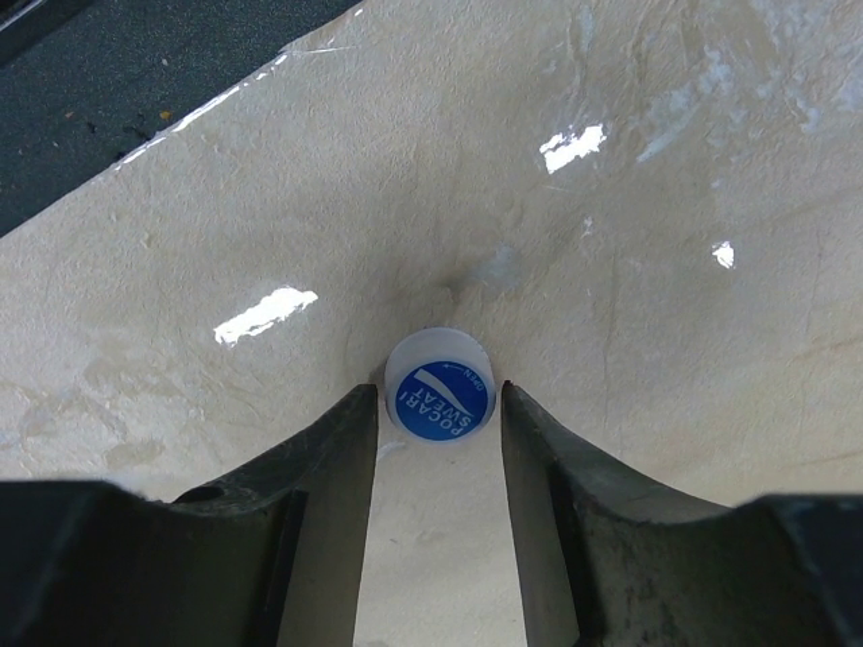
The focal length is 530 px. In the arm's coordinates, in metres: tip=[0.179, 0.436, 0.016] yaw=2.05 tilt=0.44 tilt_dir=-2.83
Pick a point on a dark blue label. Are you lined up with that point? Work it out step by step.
Dark blue label: pixel (441, 398)
Where the gripper would land: (437, 395)
Error right in the picture ≈ 0.001 m
Error up in the picture ≈ 0.006 m
Picture right, in the arm's axes = (cos(yaw), sin(yaw)) = (cos(2.05), sin(2.05)) = (-0.461, 0.887)
Picture up, in the arm's axes = (-sin(yaw), cos(yaw)) = (-0.887, -0.461)
Move = error right × picture right + error up × picture up = 0.001 × (-0.461, 0.887) + 0.006 × (-0.887, -0.461) = (-0.006, -0.002) m
Goal = tip + move = (0.179, 0.436) + (-0.006, -0.002) = (0.173, 0.434) m
Length of the move = √((-0.006)² + (-0.002)²) = 0.006 m
Lined up (within 0.02 m)? 0.006 < 0.02, so yes
